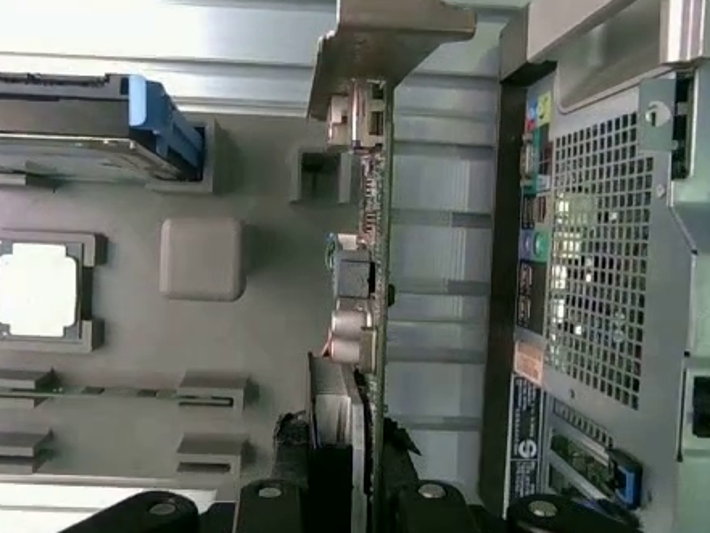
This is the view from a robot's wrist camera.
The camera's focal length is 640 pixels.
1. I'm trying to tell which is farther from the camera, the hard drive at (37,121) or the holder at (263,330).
holder
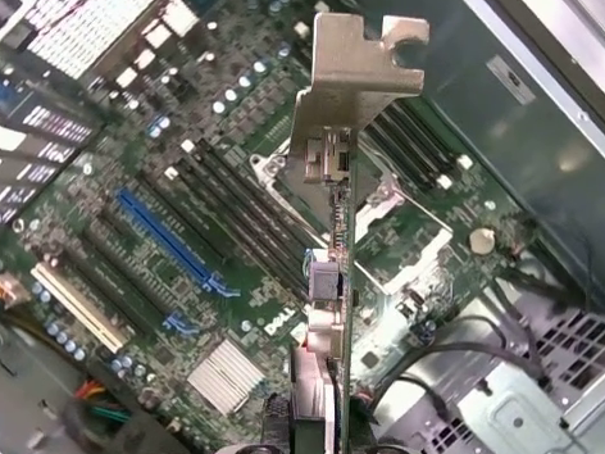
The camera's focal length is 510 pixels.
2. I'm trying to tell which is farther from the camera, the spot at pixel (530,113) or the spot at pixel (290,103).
spot at pixel (290,103)
